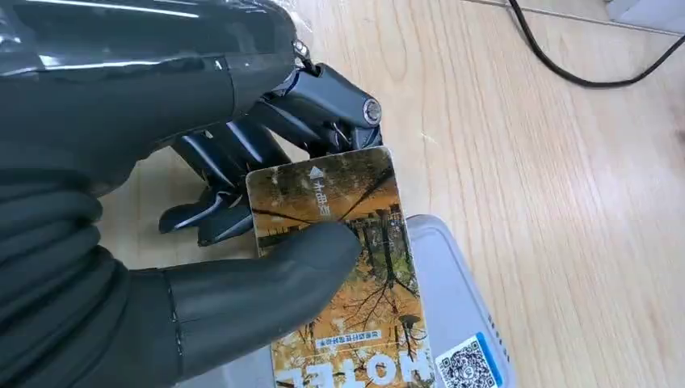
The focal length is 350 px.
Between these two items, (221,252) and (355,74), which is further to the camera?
(355,74)

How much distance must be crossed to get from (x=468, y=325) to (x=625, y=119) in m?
0.248

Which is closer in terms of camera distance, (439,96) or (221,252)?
(221,252)

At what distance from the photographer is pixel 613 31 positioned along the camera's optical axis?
312 mm

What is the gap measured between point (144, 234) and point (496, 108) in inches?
8.75

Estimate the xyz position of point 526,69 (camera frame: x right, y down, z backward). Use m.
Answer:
(0.134, -0.095, -0.259)

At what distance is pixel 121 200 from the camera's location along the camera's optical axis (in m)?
0.143

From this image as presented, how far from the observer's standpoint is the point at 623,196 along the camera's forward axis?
0.816ft

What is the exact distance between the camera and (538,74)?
0.859ft

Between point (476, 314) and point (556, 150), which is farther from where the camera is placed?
point (556, 150)

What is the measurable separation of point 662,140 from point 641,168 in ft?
0.152

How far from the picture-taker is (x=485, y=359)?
5.66 inches

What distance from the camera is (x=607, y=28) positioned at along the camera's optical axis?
310 millimetres

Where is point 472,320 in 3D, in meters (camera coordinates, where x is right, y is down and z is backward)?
(0.053, 0.053, -0.148)

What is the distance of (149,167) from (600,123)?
0.310 m

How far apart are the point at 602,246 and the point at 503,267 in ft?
0.276

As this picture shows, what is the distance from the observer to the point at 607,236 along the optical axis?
0.759 ft

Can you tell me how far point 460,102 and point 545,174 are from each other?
76 millimetres

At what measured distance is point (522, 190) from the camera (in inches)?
8.70

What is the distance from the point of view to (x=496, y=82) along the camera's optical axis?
0.804 ft

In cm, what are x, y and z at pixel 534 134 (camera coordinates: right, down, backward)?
(13.0, -4.3, -24.0)
